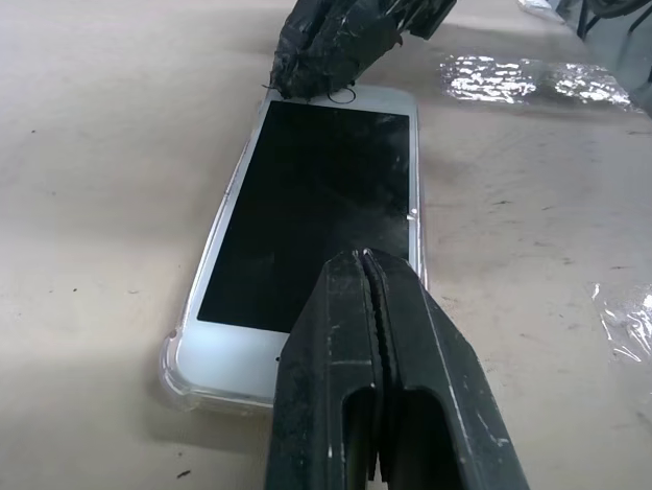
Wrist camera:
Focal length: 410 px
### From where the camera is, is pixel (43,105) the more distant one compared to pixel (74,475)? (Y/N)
Y

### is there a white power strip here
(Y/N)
N

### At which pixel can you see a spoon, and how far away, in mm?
Not visible

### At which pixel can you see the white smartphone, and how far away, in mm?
(312,194), 126 millimeters

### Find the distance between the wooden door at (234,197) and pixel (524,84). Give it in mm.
Not in the image

